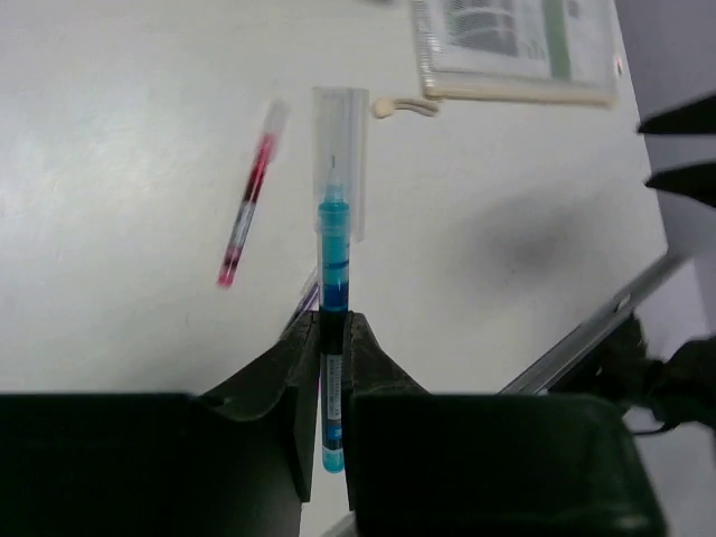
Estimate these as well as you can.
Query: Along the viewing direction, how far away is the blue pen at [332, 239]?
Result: About 12.4 cm from the camera.
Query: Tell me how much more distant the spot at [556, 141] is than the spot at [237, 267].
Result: That's about 19.0 cm.
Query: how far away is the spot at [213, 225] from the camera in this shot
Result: Roughly 30.4 cm.
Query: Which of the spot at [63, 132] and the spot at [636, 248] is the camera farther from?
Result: The spot at [636, 248].
